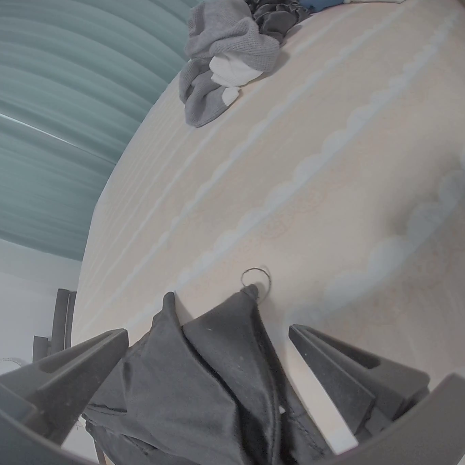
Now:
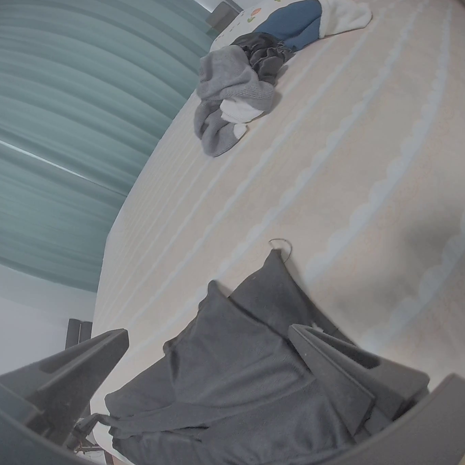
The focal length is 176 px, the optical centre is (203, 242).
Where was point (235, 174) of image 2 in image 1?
[215, 153]
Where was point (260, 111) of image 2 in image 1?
[258, 72]
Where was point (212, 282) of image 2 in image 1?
[168, 295]
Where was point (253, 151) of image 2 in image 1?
[243, 123]
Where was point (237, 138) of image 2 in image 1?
[226, 105]
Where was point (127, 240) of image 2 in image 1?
[108, 215]
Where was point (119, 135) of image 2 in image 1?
[110, 99]
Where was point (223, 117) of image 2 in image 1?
[213, 78]
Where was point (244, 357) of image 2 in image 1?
[191, 398]
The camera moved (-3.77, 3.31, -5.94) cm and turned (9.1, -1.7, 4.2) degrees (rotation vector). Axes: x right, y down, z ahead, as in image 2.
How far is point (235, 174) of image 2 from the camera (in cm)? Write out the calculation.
Same point in image 1: (215, 153)
Lens distortion: too large to triangulate
Estimated depth ≈ 27.5 cm
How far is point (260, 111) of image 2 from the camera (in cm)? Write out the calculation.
Same point in image 1: (258, 72)
Lens distortion: too large to triangulate
Estimated depth ≈ 25.6 cm
